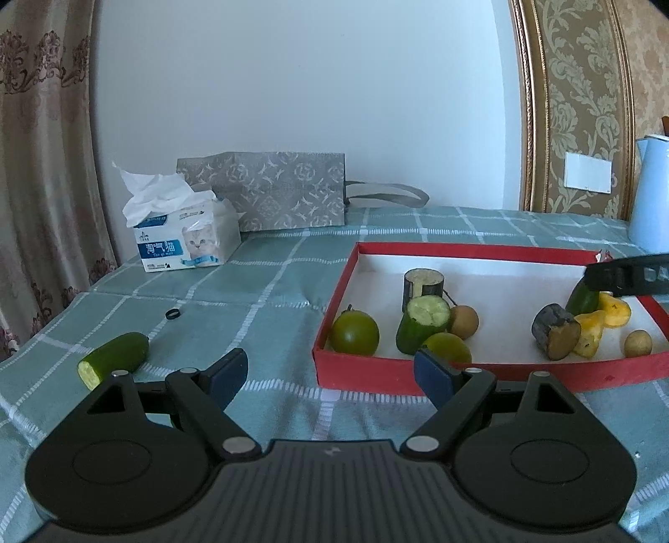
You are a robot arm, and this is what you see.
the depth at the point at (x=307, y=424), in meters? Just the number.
0.174
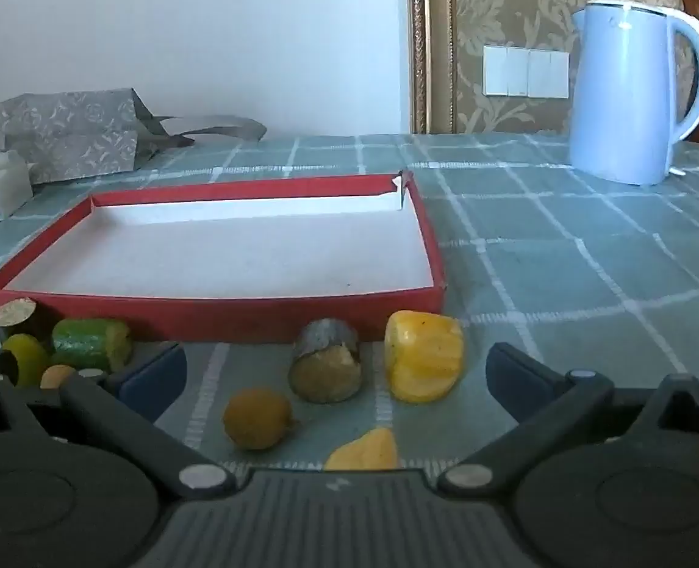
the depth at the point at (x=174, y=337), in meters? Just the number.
0.263
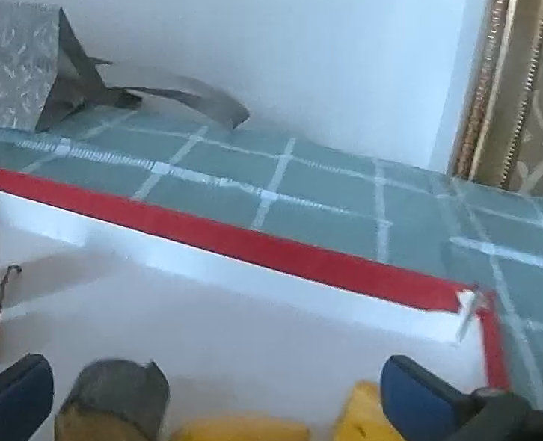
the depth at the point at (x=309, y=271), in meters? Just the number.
0.297
